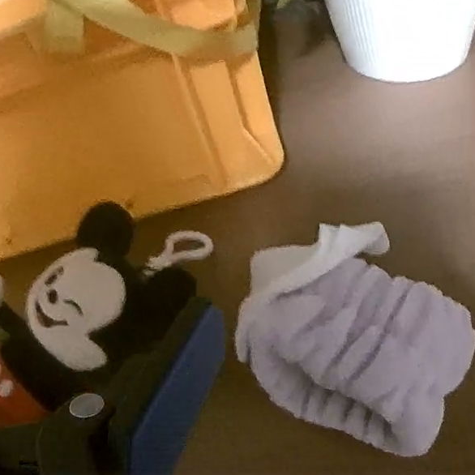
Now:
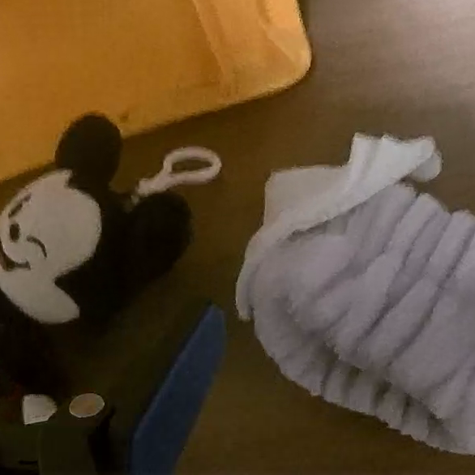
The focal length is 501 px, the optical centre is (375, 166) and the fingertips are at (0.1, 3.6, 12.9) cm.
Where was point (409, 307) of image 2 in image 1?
[363, 343]
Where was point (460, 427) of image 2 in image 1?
[406, 432]
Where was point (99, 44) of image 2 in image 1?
[110, 143]
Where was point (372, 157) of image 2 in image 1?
[334, 239]
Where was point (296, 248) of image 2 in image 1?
[281, 305]
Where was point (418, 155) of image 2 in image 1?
[370, 236]
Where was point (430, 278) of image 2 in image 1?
[378, 322]
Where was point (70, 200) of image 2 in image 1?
[99, 272]
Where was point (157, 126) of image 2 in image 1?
[159, 212]
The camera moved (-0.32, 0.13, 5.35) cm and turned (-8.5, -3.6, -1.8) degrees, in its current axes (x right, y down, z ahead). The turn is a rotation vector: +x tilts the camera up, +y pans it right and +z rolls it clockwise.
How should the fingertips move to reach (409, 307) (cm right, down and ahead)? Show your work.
Same point in image 1: (363, 343)
Lens distortion: too large to triangulate
Depth by eye ≈ 12.0 cm
Right of the camera = (x − centre x) × depth ÷ focal length = (409 − 375) × 12.0 ÷ 501 = 0.8 cm
Down from the camera = (y − centre y) × depth ÷ focal length = (307 − 166) × 12.0 ÷ 501 = 3.4 cm
From the fingertips = (right, down, depth) − fingertips = (0.8, 3.4, 12.0) − (0.1, 3.6, 12.9) = (0.7, -0.2, -0.9) cm
Would the fingertips close on that exact spot? yes
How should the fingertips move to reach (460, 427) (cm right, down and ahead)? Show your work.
Same point in image 1: (406, 432)
Lens distortion: large, but it mostly cancels out here
Corrected for the turn = (406, 432) rotated by (8.5, 3.6, 1.8) degrees = (428, 345)
Disparity in y = 345 − 427 = -82 px
Pixels from centre = 345 − 166 = 179 px
Depth = (focal length × move down − pixels from centre × move ahead) ÷ disparity = (501 × 0.13 − 179 × 5.35) ÷ (-82) = (65.13 − 957.65) ÷ (-82) = -892.52 ÷ (-82) = 10.9 cm
Right of the camera ≈ 2.1 cm
Down from the camera ≈ 6.4 cm
From the fingertips = (right, down, depth) − fingertips = (2.1, 6.4, 10.9) − (0.1, 3.6, 12.9) = (2.0, 2.8, -2.0) cm
Would the fingertips close on that exact spot? no
